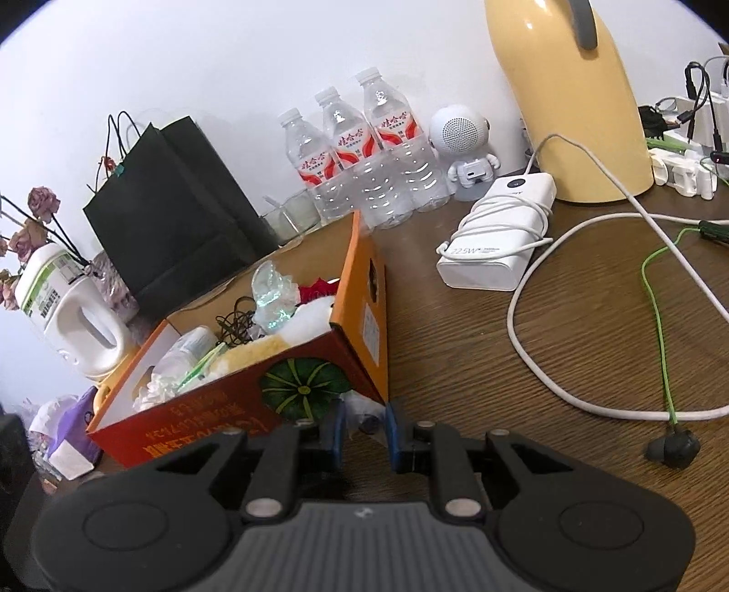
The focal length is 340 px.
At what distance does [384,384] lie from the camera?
222mm

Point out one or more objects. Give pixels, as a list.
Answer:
- clear wrapper [359, 410]

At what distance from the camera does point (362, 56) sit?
14.83 inches

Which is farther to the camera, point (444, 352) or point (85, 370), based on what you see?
point (85, 370)

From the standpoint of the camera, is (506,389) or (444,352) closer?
(506,389)

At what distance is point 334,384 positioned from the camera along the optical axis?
0.635ft

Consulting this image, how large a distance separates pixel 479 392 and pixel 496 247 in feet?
0.39

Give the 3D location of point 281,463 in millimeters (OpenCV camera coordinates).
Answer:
(-20, 31, 73)

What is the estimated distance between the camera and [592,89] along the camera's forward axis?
0.653 feet

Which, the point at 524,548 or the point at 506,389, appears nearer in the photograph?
the point at 524,548

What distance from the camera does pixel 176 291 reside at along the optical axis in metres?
0.51

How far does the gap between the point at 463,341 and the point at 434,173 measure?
0.33 metres

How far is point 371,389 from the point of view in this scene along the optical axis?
7.82 inches

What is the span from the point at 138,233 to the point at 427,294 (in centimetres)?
47.4

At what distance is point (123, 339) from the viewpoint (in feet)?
1.32

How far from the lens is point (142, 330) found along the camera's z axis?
58.0 centimetres

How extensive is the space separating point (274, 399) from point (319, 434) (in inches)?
4.39

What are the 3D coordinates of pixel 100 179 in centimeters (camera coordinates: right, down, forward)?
(-49.0, -27.6, 43.7)
